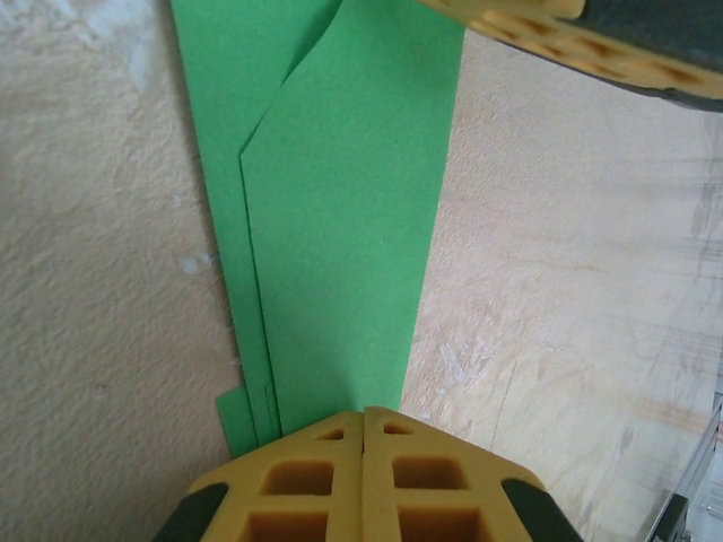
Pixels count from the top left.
Are the gripper and the green paper sheet at (334, 115) aligned to within 4 centimeters?

no

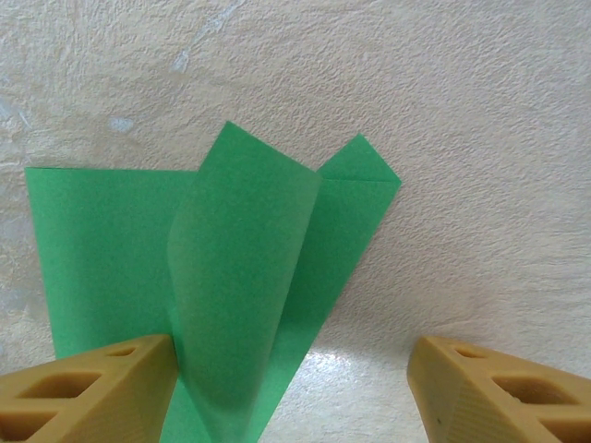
Are the gripper and the green paper sheet at (231, 257) aligned to within 2 centimeters?

no

